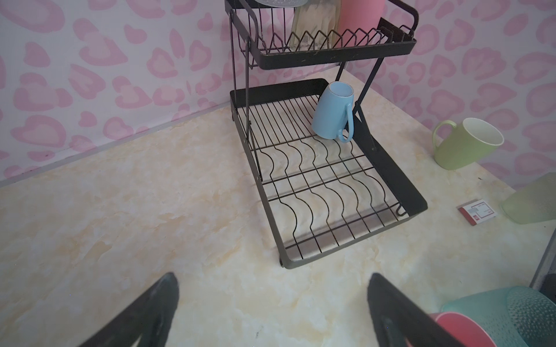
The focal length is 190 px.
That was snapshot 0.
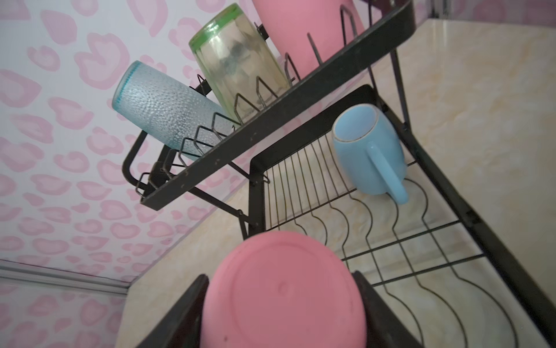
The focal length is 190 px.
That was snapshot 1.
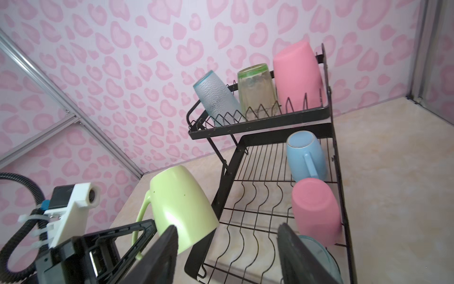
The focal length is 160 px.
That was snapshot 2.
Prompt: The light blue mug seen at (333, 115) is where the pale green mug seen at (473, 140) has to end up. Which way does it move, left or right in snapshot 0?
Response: left

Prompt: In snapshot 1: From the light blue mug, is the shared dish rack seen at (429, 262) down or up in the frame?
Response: down

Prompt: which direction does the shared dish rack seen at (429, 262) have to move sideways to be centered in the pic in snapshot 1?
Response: left

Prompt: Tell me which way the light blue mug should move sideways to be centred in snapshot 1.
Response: left

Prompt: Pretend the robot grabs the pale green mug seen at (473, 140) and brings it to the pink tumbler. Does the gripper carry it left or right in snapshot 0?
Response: left

